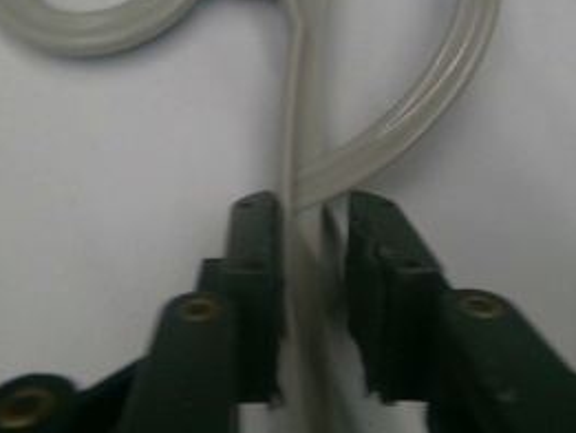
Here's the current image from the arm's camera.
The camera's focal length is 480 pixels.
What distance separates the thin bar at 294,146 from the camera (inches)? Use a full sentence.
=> The estimated depth of the thin bar at 294,146 from the camera is 3.9 in.
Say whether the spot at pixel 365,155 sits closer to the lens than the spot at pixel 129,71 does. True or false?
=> True
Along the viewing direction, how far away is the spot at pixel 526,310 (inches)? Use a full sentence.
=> The spot at pixel 526,310 appears at a camera distance of 4.4 in.
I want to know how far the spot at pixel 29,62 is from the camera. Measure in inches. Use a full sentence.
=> Along the camera's viewing axis, the spot at pixel 29,62 is 4.8 in out.
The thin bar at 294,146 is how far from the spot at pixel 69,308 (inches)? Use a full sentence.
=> The actual distance between the spot at pixel 69,308 and the thin bar at 294,146 is close to 2.5 in.
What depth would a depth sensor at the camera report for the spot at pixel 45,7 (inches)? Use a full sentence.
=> From where the picture was taken, the spot at pixel 45,7 is about 4.9 in away.
